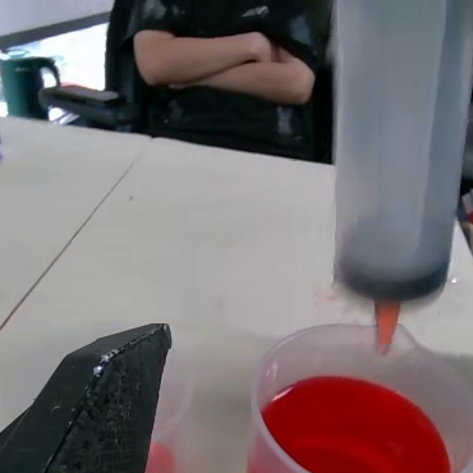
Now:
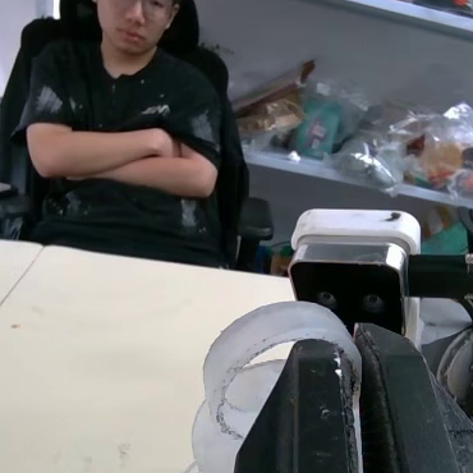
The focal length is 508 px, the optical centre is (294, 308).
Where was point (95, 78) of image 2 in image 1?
out of view
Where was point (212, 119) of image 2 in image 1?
[310, 21]
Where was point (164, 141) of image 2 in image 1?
[262, 45]
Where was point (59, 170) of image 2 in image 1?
[163, 78]
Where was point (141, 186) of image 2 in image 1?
[240, 92]
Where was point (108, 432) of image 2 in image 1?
[211, 284]
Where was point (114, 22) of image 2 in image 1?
out of view
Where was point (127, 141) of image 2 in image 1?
[226, 46]
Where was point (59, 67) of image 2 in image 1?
out of view
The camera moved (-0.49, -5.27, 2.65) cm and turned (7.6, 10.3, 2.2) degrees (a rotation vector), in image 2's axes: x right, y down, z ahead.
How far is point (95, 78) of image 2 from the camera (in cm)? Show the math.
In image 1: out of view, so can't triangulate
Estimated depth ≈ 106.8 cm
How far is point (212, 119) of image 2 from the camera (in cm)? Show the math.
In image 1: (310, 21)
Lens distortion: too large to triangulate
Estimated depth ≈ 114.0 cm
